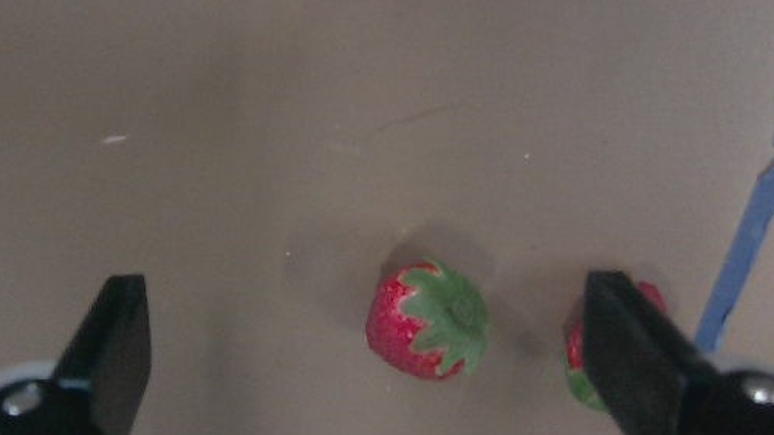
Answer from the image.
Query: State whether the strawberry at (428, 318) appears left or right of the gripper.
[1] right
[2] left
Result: [1]
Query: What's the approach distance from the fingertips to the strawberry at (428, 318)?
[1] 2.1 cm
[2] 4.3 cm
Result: [1]
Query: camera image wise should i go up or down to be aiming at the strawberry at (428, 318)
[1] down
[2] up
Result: [1]
